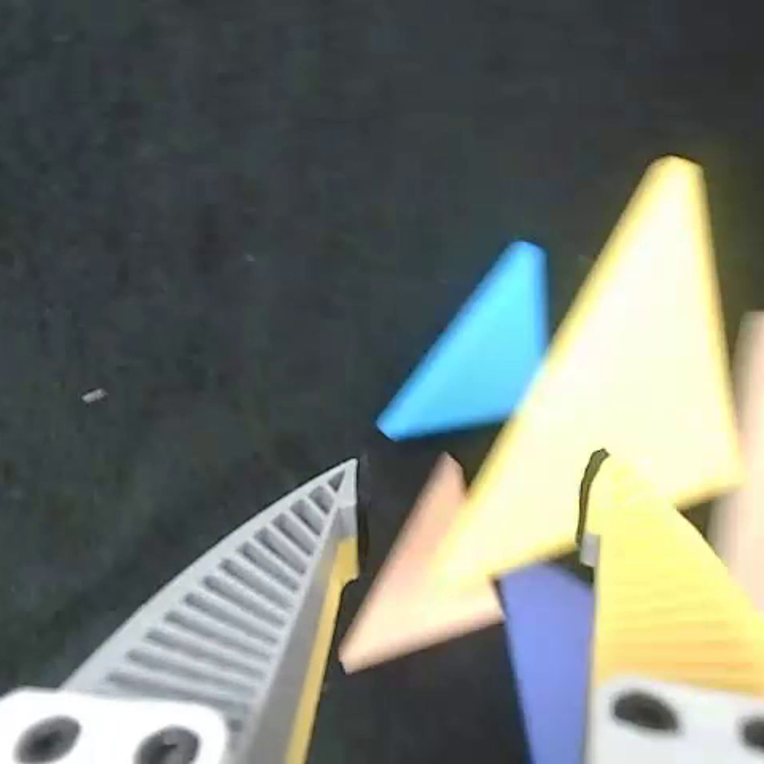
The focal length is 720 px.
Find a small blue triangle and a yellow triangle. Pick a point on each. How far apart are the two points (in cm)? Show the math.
Small blue triangle: at (473, 374), depth ≈ 14.8 cm
Yellow triangle: at (632, 381), depth ≈ 14.8 cm
Offset across the image ≈ 3.3 cm
Depth offset = 14.8 - 14.8 = 0.0 cm
Straight-line distance = √(offset across the image² + depth offset²) = √(3.3² + 0.0²) = 3.3 cm
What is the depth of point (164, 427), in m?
0.145
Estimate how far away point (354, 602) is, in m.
0.152
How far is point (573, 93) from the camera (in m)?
0.144
